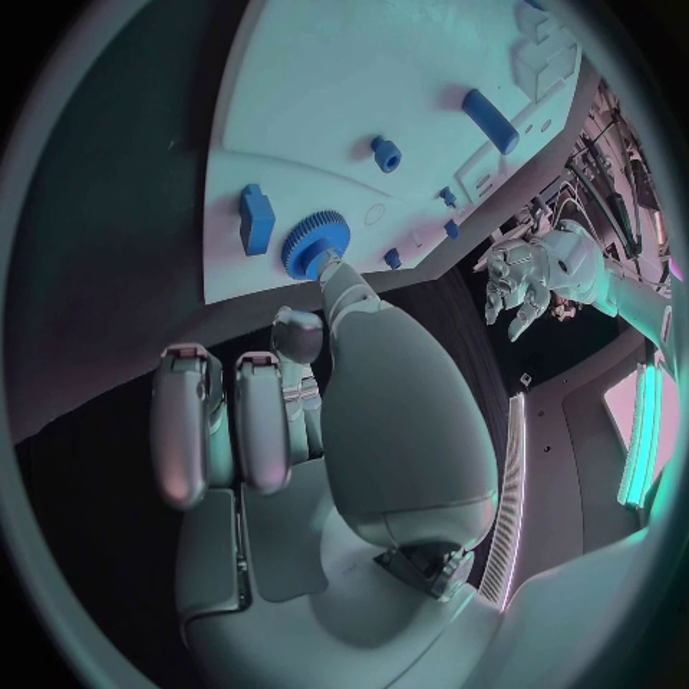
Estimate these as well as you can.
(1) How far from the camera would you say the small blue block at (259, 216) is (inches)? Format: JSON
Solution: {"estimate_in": 3.0}
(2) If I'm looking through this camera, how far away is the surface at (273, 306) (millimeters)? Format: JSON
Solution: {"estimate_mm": 225}
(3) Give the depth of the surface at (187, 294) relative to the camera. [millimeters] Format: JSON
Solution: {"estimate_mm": 123}
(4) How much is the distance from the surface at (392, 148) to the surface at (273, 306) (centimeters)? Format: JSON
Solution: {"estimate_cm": 18.8}
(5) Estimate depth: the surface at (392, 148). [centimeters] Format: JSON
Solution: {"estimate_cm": 7.7}
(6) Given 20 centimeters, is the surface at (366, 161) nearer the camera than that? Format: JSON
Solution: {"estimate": true}
